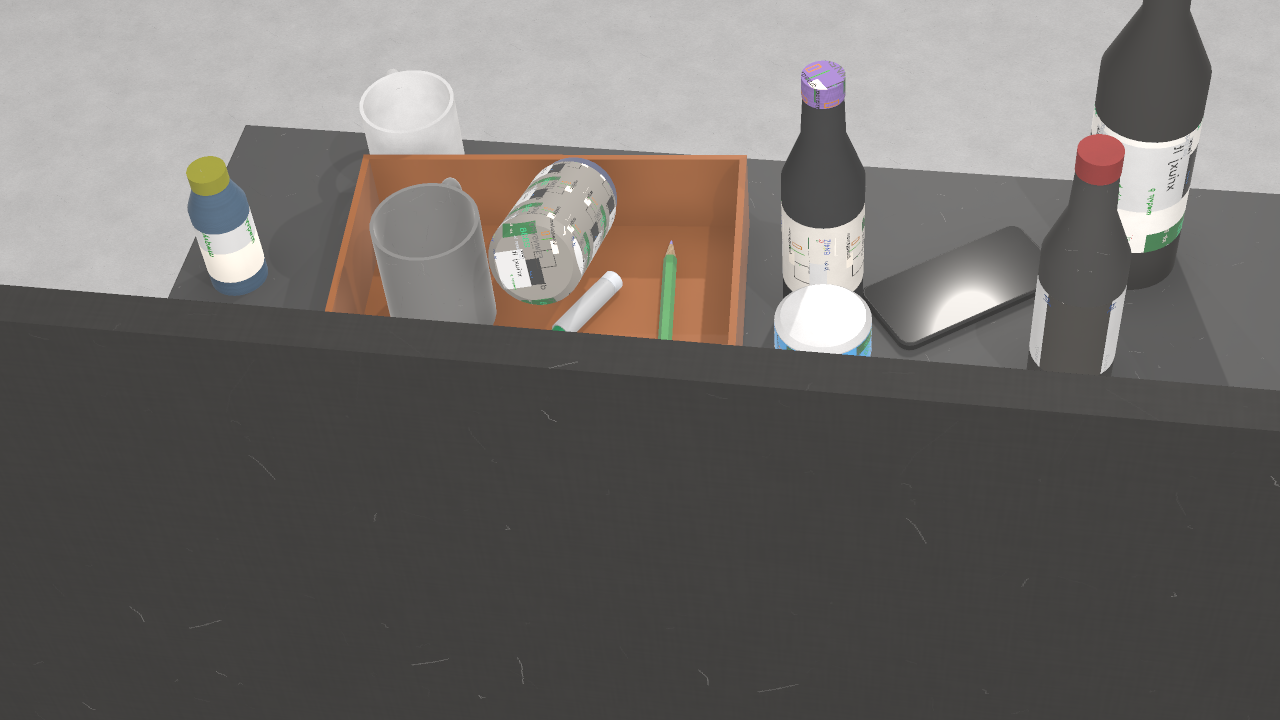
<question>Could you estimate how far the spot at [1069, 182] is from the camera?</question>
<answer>~1.55 m.</answer>
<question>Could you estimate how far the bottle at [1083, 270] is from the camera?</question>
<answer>~1.29 m.</answer>
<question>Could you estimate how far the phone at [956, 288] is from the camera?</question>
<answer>~1.48 m.</answer>
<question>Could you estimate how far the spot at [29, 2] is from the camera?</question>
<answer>~3.04 m.</answer>
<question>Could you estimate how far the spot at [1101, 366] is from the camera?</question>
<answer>~1.36 m.</answer>
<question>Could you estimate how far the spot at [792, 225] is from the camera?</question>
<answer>~1.39 m.</answer>
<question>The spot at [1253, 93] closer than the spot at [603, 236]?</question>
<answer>Nope.</answer>
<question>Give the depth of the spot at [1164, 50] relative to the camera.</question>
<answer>~1.32 m.</answer>
